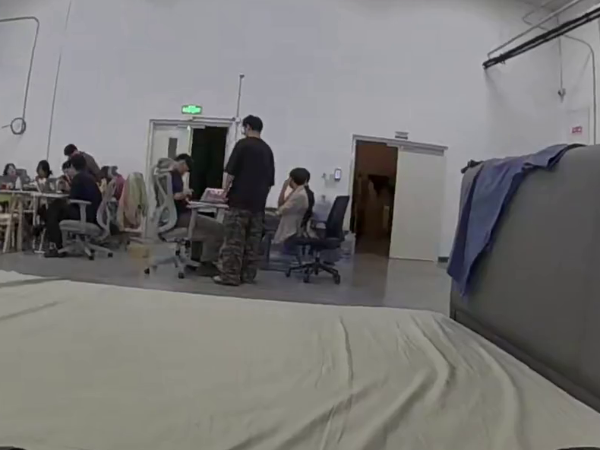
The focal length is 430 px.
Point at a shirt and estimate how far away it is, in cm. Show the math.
Location: (251, 162)
Edge pixels: (249, 137), (249, 210)
Size in pixels = 210 - 137 = 73 px
True size ≈ 69.1 cm
Distance from the camera = focal length * true size / size in pixels = 430 * 69.1 / 73 = 407.0 cm
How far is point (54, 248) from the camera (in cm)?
468.6
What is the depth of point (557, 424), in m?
0.599
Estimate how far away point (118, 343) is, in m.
0.878
